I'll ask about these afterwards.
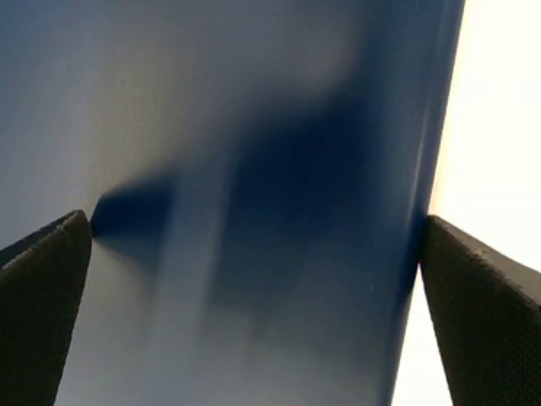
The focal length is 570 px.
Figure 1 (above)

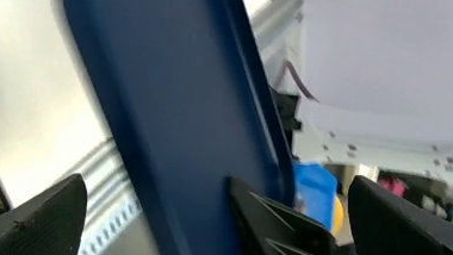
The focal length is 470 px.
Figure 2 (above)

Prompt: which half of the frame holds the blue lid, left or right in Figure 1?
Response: left

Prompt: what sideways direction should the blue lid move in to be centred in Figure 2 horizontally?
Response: right

